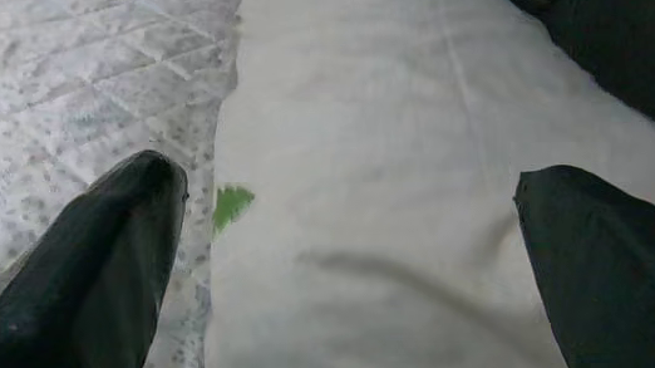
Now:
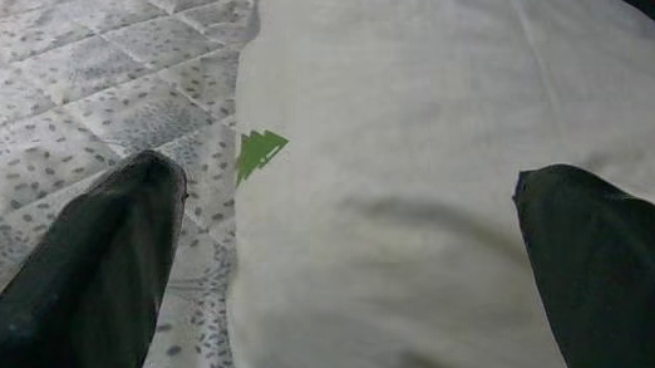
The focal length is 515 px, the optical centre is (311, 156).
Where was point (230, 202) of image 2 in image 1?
[209, 247]
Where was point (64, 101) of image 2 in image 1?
[58, 151]
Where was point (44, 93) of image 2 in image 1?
[39, 144]
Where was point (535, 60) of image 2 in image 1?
[470, 123]
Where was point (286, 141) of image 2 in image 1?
[255, 196]
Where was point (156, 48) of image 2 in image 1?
[144, 96]
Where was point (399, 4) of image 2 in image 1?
[357, 68]
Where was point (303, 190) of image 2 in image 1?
[267, 243]
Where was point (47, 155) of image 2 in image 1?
[41, 204]
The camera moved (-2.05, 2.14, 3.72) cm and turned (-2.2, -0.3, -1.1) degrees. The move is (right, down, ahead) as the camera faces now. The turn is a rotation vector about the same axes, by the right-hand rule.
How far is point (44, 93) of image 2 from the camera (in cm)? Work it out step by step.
Same point in image 1: (39, 144)
Lens distortion: small
With the camera's turn undone = (39, 144) rotated by (2.2, 0.3, 1.1) degrees = (42, 119)
Parallax in y = 119 − 93 = 26 px
Pixels from centre = 119 − 156 = -37 px
Depth = (focal length × move down − pixels from centre × move ahead) / parallax = (515 × 2.14 − (-37) × 3.72) / 26 = (1102.1 − (-137.64)) / 26 = 1239.74 / 26 = 47.7 cm
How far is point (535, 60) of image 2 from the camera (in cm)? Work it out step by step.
Same point in image 1: (470, 123)
Lens distortion: small
With the camera's turn undone = (470, 123) rotated by (2.2, 0.3, 1.1) degrees = (474, 106)
Parallax in x = 474 − 535 = -61 px
Pixels from centre = 474 − 311 = 163 px
Depth = (focal length × move right − pixels from centre × move ahead) / parallax = (515 × (-2.05) − 163 × 3.72) / (-61) = (-1055.75 − 606.36) / (-61) = -1662.11 / (-61) = 27.2 cm
